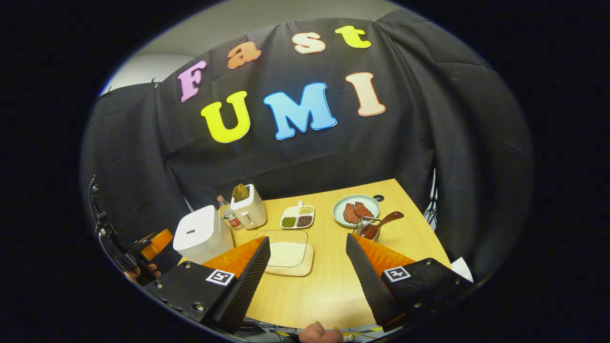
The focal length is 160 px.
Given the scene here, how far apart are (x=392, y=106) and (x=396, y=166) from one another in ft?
1.347

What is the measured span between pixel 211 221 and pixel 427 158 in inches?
46.22

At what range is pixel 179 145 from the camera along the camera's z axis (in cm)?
78.7

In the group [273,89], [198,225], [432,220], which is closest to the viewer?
[198,225]

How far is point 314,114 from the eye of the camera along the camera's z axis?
75.7 centimetres

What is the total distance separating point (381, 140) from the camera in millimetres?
785

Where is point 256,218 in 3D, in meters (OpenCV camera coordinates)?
(-0.227, 0.230, 0.654)

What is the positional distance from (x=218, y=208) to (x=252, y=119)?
0.771 metres

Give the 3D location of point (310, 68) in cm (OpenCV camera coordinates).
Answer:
(2.4, -65.4, 63.9)

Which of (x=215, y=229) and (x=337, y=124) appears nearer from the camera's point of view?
(x=215, y=229)

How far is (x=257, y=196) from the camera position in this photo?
0.755 m

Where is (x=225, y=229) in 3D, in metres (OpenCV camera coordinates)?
(-0.354, 0.271, 0.565)

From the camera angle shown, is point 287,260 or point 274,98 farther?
point 274,98

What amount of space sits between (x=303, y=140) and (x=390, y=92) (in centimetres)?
61.5

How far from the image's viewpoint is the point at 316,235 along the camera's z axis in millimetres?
565

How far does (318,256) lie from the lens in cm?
46.5

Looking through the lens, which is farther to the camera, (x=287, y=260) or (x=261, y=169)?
(x=261, y=169)

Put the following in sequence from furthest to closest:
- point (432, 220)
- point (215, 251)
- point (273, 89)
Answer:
point (432, 220), point (273, 89), point (215, 251)

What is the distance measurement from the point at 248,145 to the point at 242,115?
0.199 meters

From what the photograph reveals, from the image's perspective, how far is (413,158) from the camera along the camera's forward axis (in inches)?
29.58

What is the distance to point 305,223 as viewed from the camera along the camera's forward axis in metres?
0.629

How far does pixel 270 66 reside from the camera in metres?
0.631

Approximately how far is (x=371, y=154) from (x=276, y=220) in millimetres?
661
